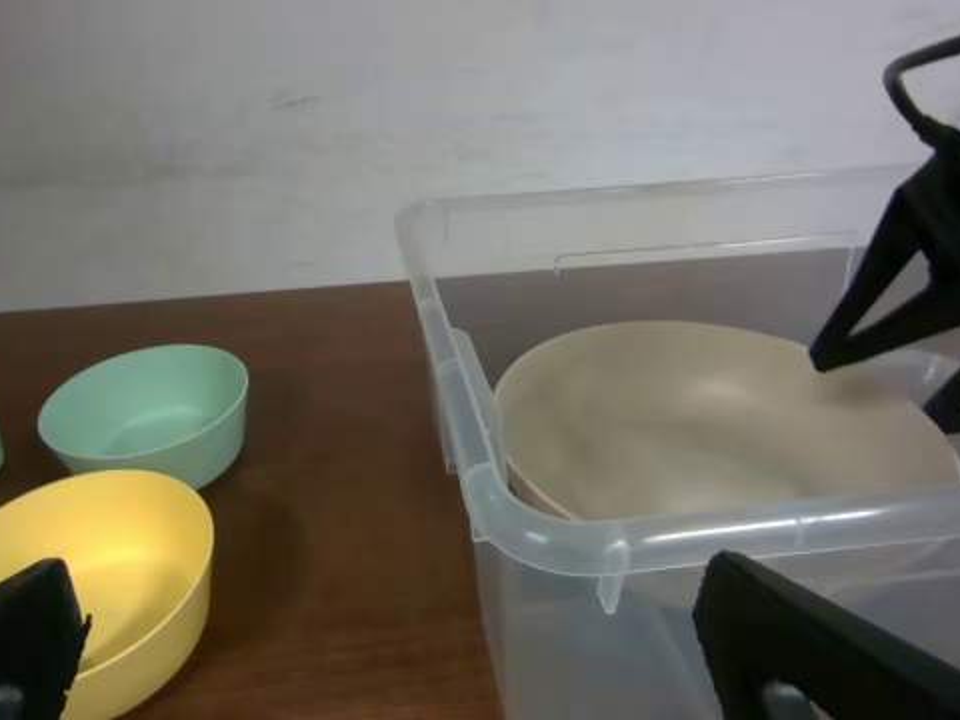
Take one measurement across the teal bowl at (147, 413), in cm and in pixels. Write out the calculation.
Physical size ≈ 11.3 cm
Opposite edges: (49, 399), (242, 421)
Size in the image = sqrt((242 - 49)^2 + (421 - 399)^2) = 194 px
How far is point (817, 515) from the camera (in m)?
0.163
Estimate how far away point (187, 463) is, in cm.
35.2
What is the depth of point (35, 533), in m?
0.302
